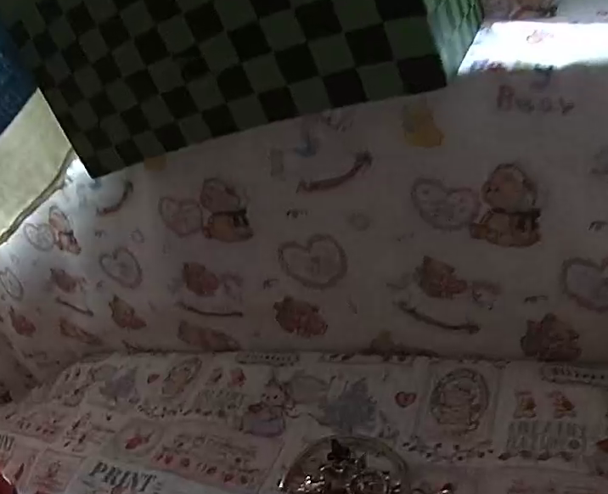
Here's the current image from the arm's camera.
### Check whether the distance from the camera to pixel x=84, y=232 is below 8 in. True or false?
False.

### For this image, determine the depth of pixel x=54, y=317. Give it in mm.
I'd say 385 mm.

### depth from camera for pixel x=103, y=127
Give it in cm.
I'd say 22.1 cm.

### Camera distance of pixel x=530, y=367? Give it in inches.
Approximately 8.8 in.

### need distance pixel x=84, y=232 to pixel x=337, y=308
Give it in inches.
The distance is about 6.5 in.

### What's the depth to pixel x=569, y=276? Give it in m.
It's about 0.197 m away.

